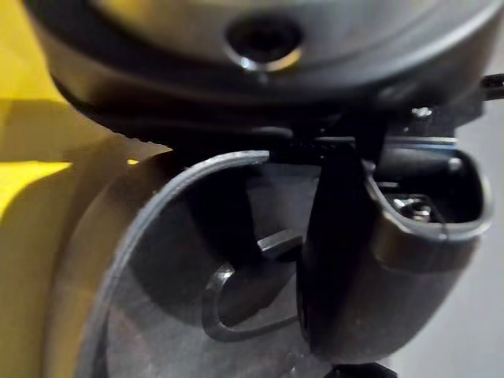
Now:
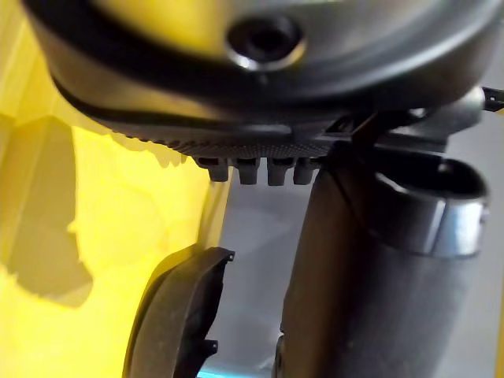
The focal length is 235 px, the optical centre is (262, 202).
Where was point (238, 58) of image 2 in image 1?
moved
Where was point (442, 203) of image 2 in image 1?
moved
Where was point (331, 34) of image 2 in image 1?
moved
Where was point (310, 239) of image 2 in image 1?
on the gripper
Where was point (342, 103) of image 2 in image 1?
on the gripper
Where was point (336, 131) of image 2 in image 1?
on the gripper
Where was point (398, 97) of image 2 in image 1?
on the gripper
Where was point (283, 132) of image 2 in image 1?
on the gripper
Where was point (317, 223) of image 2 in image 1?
on the gripper
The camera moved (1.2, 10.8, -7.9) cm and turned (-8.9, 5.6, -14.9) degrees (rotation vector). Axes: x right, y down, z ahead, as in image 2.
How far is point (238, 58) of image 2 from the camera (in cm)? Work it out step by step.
Same point in image 1: it moved, so can't triangulate
Depth ≈ 4.7 cm
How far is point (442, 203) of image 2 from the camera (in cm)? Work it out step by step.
Same point in image 1: it moved, so can't triangulate
Depth ≈ 4.5 cm
